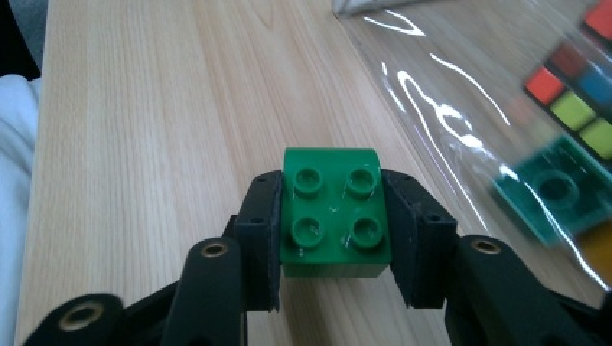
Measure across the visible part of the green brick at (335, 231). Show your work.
True size ≈ 3.8 cm
Endpoints: (335, 149), (335, 276)
Apparent size = 276 − 149 = 127 px
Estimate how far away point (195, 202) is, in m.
0.133
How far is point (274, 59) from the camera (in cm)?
17.7
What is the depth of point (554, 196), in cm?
12.6
